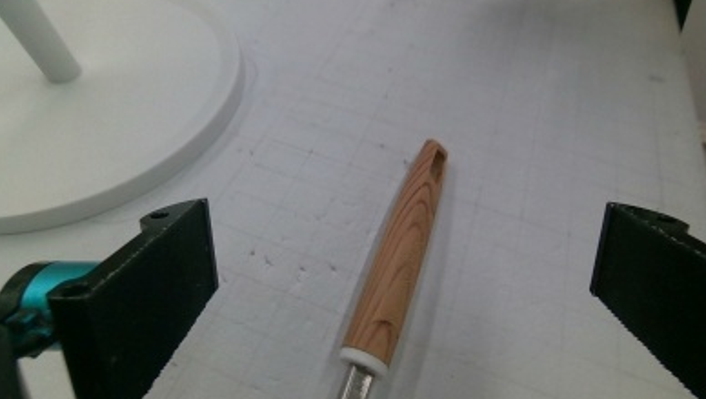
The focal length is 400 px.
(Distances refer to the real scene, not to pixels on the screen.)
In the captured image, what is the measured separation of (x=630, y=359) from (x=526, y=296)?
47mm

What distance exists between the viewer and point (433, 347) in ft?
0.54

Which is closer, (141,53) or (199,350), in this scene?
(199,350)

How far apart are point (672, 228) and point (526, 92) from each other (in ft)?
0.68

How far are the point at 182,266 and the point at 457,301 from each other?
0.13 meters

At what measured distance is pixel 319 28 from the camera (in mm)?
292

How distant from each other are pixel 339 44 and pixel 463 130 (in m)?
0.11

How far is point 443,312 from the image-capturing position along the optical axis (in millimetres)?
173

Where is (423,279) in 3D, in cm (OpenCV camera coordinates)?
(3.2, 3.7, 18.2)

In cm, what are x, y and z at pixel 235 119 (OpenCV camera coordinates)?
(-7.0, -4.8, 23.7)

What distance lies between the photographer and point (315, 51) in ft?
0.91

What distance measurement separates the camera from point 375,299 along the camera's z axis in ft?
0.50

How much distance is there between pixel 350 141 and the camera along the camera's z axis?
0.23 m

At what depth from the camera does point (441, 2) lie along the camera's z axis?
31.8cm

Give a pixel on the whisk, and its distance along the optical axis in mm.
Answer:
(401, 248), 168 mm

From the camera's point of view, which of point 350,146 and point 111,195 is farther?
point 350,146

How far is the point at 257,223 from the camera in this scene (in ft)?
0.65

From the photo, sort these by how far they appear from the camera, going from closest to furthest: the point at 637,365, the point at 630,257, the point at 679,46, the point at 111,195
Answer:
the point at 630,257 < the point at 637,365 < the point at 111,195 < the point at 679,46
